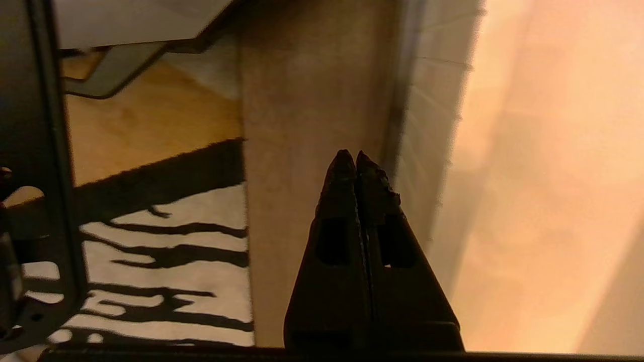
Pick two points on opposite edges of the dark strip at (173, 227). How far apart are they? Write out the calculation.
True size ≈ 29.0 cm
Opposite edges: (106, 225), (246, 231)
Size in pixels = sqrt((246 - 106)^2 + (231 - 225)^2) = 140 px
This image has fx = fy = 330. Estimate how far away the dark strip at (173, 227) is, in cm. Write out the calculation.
Depth = focal length * true size / size in pixels = 330 * 29.0 / 140 = 68.4 cm
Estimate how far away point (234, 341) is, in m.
0.787
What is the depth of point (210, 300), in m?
0.738
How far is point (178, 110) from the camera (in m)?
0.569
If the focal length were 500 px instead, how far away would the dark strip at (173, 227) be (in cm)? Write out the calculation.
Depth = focal length * true size / size in pixels = 500 * 29.0 / 140 = 103.6 cm
